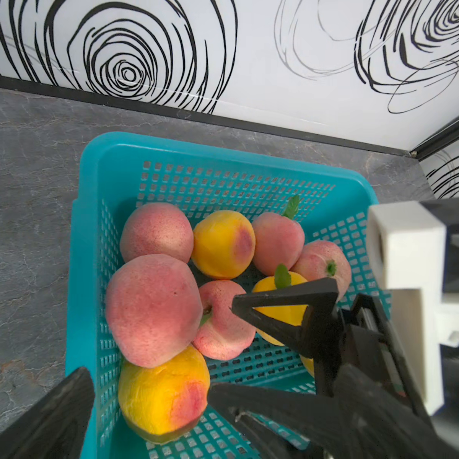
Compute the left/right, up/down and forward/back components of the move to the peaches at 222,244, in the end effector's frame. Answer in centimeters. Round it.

1 right, 4 down, 17 forward

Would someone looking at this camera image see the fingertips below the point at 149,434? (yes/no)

no

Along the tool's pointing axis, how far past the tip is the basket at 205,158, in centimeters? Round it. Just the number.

19

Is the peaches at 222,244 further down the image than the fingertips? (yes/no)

no

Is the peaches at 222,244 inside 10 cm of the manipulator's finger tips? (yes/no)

no

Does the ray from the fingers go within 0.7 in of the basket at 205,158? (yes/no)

no

